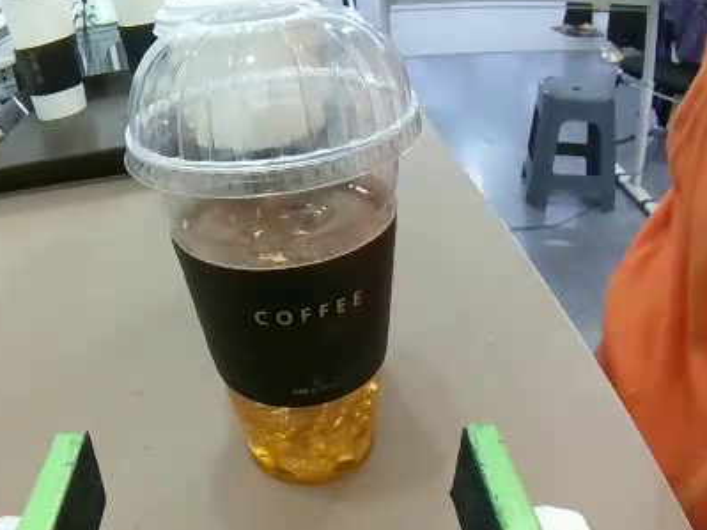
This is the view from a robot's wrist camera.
Operator: Depth check: is the spot at pixel (571, 109) in front of the dome-lidded cup at pixel (282, 238) from the camera's point of view?
Robot: No
Operator: Depth check: is the spot at pixel (436, 279) in front of the spot at pixel (562, 337) from the camera's point of view?
Robot: No
Operator: Depth check: is the spot at pixel (447, 463) in front of the spot at pixel (562, 105) from the camera's point of view?
Robot: Yes
Operator: Depth check: is the spot at pixel (440, 160) in front of the spot at pixel (364, 429) from the camera's point of view?
Robot: No
